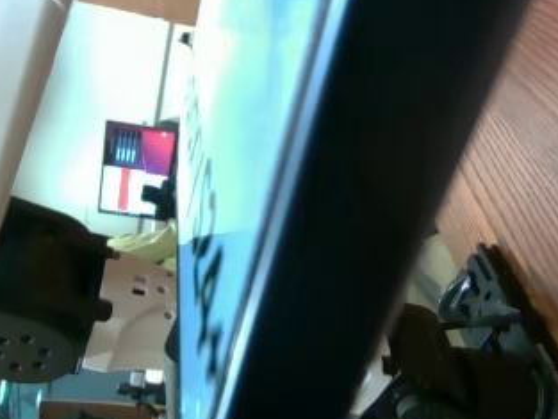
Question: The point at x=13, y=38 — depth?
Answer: The point at x=13, y=38 lies at roughly 8.7 in from the camera.

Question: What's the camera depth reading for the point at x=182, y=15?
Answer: In this image, the depth of the point at x=182, y=15 is roughly 32.0 in.

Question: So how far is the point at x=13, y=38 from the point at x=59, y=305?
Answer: The distance of the point at x=13, y=38 from the point at x=59, y=305 is about 5.8 in.

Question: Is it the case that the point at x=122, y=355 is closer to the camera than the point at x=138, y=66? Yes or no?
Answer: Yes.

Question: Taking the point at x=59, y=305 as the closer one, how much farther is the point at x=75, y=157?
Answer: The depth gap between the point at x=59, y=305 and the farther point at x=75, y=157 is 162.1 in.

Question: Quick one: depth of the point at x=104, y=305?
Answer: The point at x=104, y=305 sits 12.6 in from the camera.

